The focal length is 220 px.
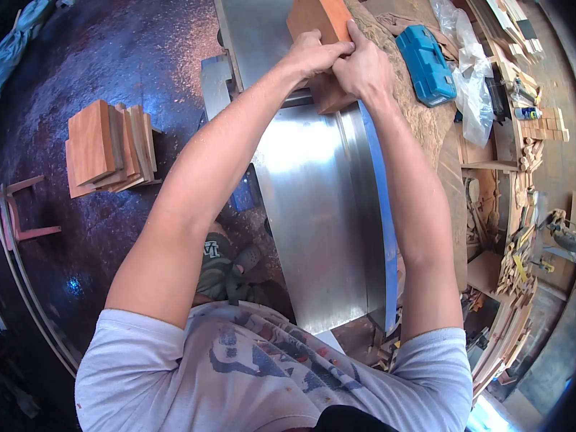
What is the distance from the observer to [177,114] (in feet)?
3.370

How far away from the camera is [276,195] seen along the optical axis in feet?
1.530

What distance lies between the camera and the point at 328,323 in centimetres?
56.3

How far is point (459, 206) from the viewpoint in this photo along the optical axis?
1117mm

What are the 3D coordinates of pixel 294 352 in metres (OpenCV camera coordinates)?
(0.010, 0.181, 0.254)

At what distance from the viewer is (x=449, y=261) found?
0.226m

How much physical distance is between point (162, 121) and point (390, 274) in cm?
127.2

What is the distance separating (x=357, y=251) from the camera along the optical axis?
534 mm

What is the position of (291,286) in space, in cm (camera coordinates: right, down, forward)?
(1.0, 16.9, 51.7)

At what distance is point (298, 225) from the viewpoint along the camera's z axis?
490mm

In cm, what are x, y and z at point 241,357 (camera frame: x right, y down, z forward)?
(-4.6, 14.7, 19.3)

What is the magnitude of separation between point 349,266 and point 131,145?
87.6cm

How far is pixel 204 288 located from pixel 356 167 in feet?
1.566

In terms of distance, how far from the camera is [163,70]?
98.2cm

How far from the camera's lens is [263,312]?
528mm
